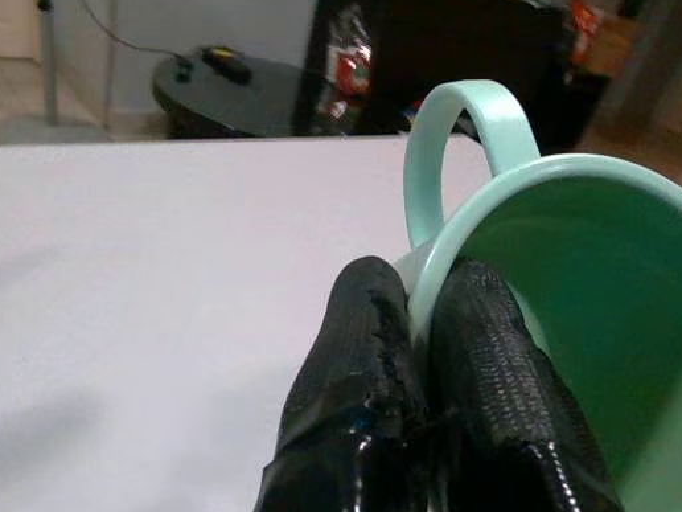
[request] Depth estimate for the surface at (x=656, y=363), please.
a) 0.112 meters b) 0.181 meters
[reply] a
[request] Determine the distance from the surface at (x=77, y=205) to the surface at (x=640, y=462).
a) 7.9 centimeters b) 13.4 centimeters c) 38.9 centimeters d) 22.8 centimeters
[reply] c
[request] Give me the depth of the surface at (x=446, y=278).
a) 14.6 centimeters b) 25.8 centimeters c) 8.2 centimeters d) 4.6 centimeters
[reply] c
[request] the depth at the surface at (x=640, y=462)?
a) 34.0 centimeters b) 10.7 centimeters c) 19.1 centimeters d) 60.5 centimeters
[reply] b
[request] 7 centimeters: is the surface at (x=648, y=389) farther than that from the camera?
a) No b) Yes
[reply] b
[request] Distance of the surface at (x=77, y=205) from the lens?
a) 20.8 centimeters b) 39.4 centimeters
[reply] b
